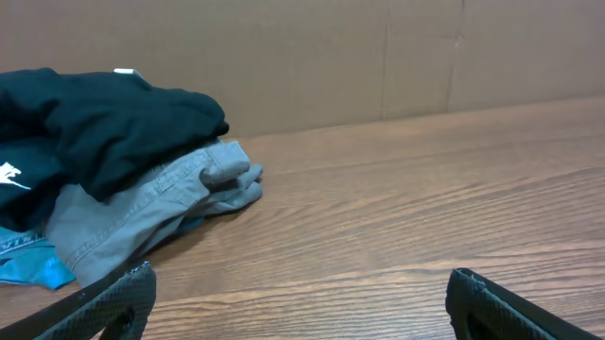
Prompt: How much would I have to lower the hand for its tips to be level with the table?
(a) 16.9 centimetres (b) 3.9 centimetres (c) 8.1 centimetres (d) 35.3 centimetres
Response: a

